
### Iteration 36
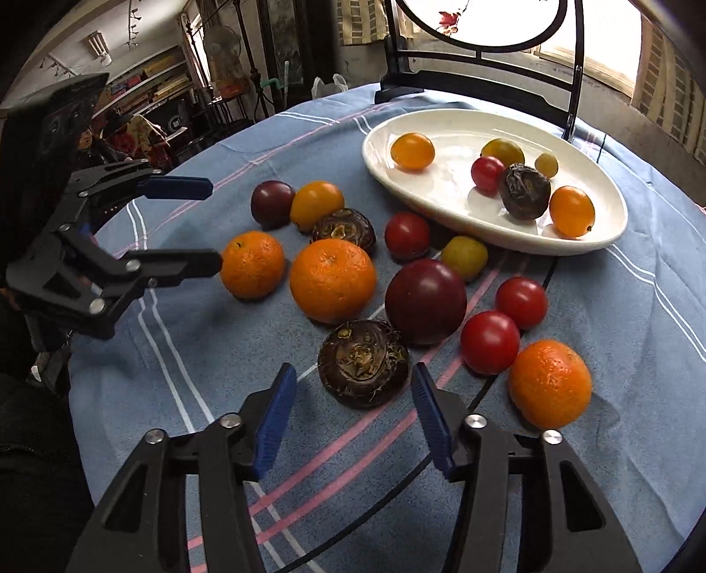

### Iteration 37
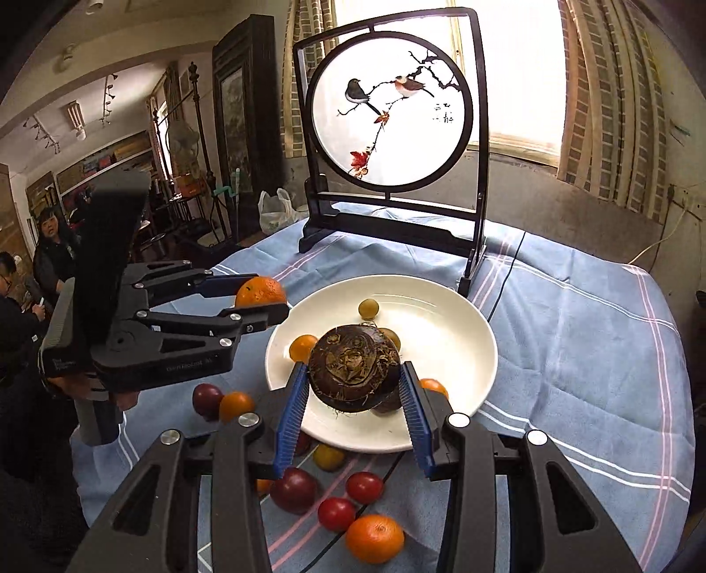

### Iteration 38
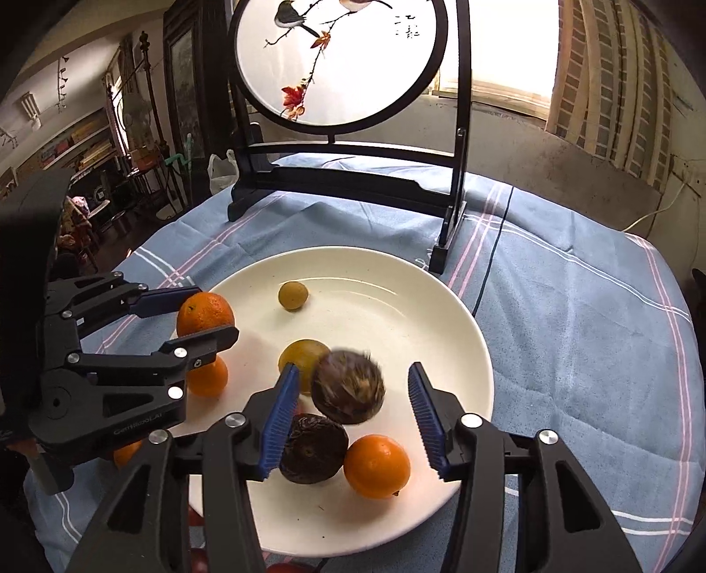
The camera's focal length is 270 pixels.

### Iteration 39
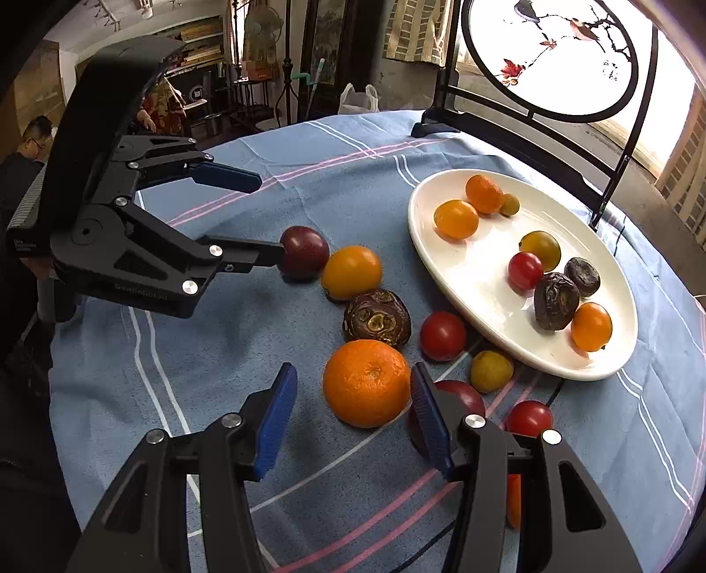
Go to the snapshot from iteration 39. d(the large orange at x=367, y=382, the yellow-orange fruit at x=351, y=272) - 7.5 cm.
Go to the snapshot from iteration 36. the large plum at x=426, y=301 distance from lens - 11.4 cm.
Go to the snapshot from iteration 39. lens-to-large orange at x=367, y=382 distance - 11.9 cm.
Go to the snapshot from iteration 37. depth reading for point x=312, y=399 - 26.7 cm.
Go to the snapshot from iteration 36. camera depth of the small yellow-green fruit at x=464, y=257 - 14.2 cm.
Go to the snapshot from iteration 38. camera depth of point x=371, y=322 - 23.3 cm.
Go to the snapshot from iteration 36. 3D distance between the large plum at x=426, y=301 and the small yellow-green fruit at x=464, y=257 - 4.9 cm.
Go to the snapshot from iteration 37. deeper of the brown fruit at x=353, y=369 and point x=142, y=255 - Point x=142, y=255.
